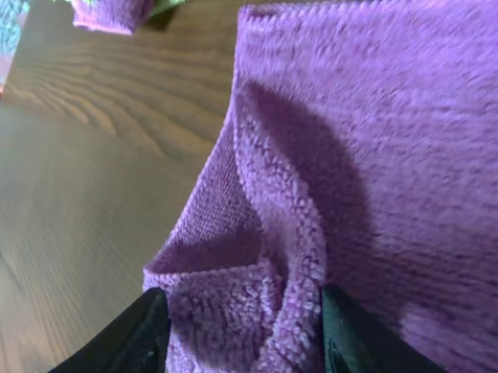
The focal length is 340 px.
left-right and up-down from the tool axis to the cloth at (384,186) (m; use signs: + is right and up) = [+0.04, +0.03]
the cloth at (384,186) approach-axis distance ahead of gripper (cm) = 2
